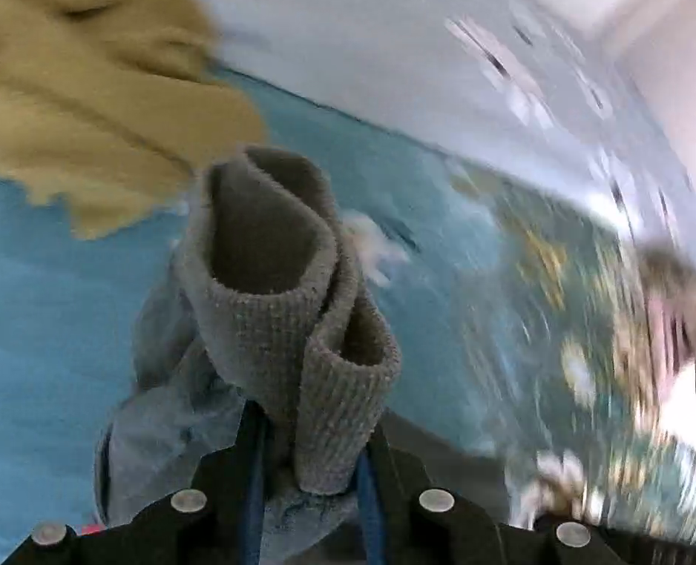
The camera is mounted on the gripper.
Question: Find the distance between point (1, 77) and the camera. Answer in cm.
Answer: 25.2

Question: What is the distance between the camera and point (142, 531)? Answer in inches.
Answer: 2.5

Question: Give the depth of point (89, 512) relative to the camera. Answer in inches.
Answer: 10.1

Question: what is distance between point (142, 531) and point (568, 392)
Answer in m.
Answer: 0.551

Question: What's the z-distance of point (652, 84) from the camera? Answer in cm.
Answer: 134.3

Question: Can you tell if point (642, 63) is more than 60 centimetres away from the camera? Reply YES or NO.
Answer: YES.

